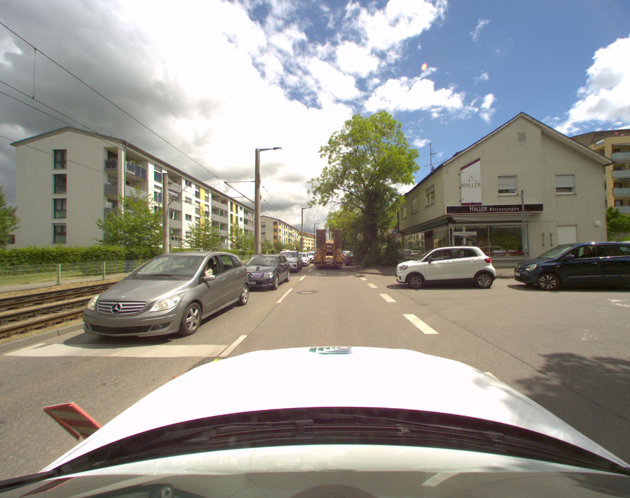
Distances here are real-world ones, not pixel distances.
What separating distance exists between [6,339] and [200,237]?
34.5 metres

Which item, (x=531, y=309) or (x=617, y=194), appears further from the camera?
(x=617, y=194)

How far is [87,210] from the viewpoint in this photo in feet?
99.7

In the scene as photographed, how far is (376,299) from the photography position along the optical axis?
321 inches

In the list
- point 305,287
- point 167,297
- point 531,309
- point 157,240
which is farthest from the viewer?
point 157,240

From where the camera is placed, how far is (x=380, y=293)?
927 cm

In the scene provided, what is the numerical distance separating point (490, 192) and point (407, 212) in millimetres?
8917

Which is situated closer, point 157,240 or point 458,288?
point 458,288

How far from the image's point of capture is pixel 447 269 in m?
9.64

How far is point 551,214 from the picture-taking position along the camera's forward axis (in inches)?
627

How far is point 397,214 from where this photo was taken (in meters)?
27.9

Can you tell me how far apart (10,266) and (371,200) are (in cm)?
2749

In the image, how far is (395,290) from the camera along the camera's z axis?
9832 mm

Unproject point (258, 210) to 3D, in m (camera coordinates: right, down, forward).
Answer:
(-4.40, -3.00, 20.94)

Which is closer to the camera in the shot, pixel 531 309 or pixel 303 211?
pixel 531 309

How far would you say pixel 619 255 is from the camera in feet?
25.3

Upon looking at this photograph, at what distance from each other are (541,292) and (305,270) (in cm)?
1626

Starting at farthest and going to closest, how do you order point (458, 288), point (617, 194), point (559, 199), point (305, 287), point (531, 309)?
1. point (617, 194)
2. point (559, 199)
3. point (305, 287)
4. point (458, 288)
5. point (531, 309)

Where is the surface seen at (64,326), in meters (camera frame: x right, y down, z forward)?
(-5.55, 1.71, 6.15)

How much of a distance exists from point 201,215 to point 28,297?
30552 mm

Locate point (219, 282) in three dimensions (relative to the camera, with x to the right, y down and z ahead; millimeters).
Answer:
(-2231, 769, 6297)

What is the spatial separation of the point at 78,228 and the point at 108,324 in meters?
34.8

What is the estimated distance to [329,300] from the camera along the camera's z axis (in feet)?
27.1
